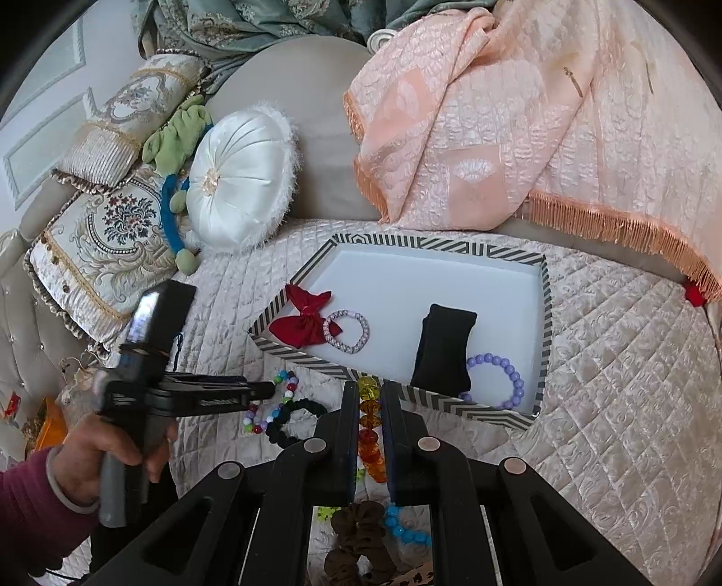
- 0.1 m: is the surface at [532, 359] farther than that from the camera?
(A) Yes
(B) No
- (A) Yes
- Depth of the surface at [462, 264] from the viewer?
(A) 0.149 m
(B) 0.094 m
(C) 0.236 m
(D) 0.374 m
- (D) 0.374 m
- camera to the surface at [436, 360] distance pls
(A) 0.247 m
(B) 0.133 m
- (A) 0.247 m
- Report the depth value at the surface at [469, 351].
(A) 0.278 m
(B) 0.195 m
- (A) 0.278 m
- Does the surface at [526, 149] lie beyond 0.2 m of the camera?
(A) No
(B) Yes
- (B) Yes
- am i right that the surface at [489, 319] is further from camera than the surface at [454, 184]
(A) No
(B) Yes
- (A) No
